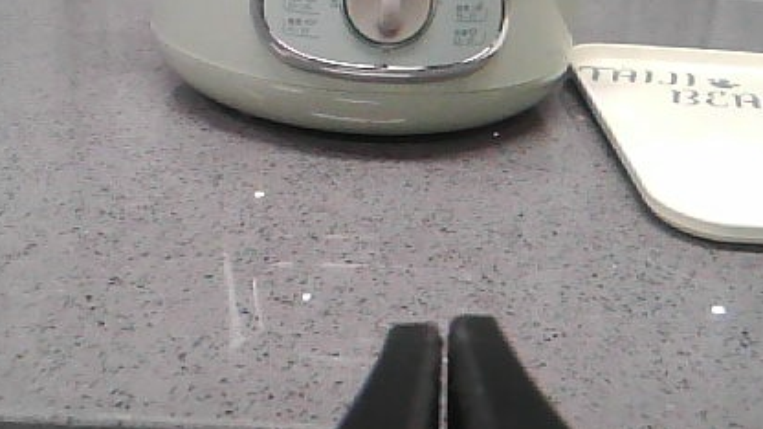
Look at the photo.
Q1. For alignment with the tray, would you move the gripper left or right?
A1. right

